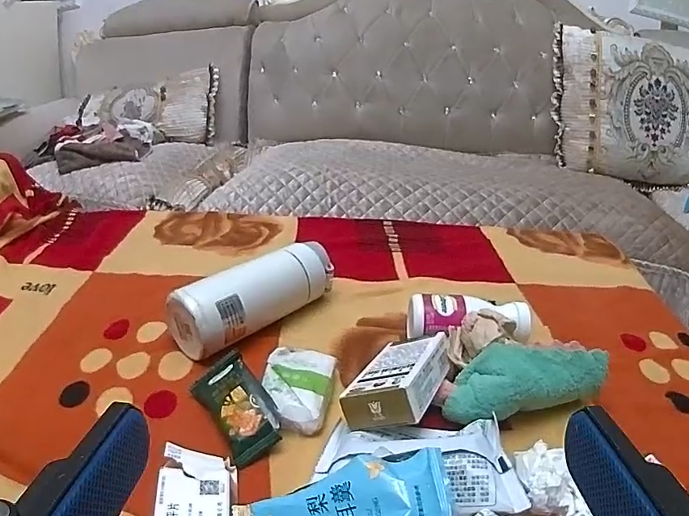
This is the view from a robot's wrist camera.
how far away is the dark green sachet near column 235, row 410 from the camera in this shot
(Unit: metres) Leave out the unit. 0.331
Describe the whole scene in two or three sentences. A table covered with a red, orange and yellow patterned cloth holds a scatter of items, including a white flask, a bottle, small packets, boxes, a green cloth and crumpled tissue. Behind it is a grey tufted sofa with quilted covers, ornate cushions and a pile of clothes. Two dark gripper fingers show at the lower left and lower right.
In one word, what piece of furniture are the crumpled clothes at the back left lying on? Sofa
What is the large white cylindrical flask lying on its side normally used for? It is normally used for carrying drinks and keeping them hot or cold.
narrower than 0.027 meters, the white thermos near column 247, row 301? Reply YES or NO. NO.
